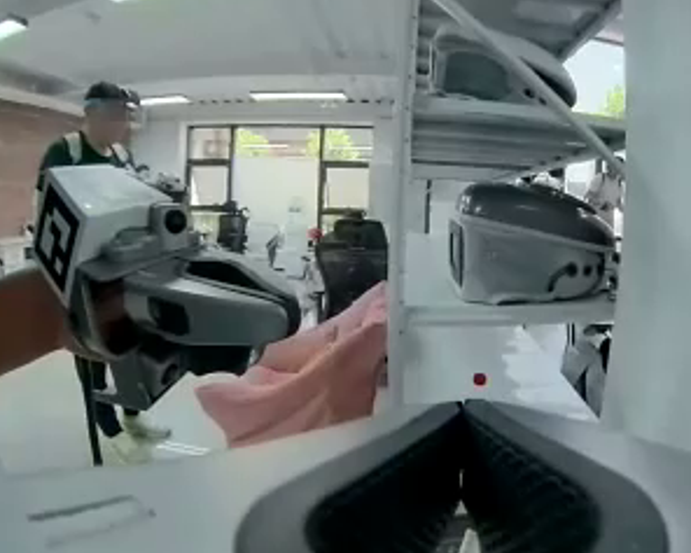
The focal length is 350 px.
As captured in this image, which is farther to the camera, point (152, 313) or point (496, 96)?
point (496, 96)

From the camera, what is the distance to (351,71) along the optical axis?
3.903 meters

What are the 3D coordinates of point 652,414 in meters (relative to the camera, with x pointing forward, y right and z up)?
(0.442, 0.502, -0.262)

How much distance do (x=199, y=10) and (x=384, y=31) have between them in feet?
5.961

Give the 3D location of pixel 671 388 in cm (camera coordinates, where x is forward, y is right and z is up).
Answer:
(39.7, 49.5, -20.2)

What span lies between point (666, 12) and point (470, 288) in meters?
0.675

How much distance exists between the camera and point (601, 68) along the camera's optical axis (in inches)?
127.02

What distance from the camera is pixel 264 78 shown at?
4291 mm

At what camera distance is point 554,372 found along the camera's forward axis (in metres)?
1.185

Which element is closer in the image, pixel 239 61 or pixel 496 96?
pixel 496 96

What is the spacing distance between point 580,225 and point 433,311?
392 millimetres

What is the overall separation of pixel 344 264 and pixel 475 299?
5.567ft

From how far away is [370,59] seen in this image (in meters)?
3.830

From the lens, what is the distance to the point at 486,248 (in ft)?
2.319

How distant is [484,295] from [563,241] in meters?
0.216

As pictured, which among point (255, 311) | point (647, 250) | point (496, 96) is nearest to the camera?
point (255, 311)

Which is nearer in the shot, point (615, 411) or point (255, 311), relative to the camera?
point (255, 311)

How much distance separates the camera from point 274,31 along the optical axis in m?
3.314

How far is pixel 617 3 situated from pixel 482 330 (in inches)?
59.57

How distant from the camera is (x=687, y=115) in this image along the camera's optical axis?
327mm

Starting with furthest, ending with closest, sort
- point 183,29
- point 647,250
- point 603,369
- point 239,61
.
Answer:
1. point 239,61
2. point 183,29
3. point 603,369
4. point 647,250

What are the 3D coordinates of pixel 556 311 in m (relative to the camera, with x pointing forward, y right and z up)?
(0.667, 0.444, -0.086)

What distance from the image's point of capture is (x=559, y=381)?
1.119 metres
